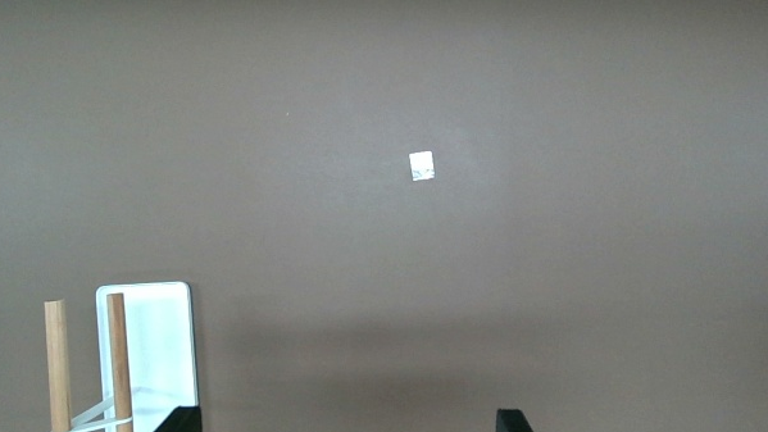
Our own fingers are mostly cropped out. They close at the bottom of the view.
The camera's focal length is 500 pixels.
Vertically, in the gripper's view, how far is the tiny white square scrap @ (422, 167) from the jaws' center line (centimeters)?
Should be 9.9 centimeters up.
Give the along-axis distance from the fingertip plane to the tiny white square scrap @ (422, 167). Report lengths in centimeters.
About 40.3 centimeters.
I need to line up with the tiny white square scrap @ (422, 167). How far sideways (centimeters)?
My estimate is 5.5 centimeters to the right.
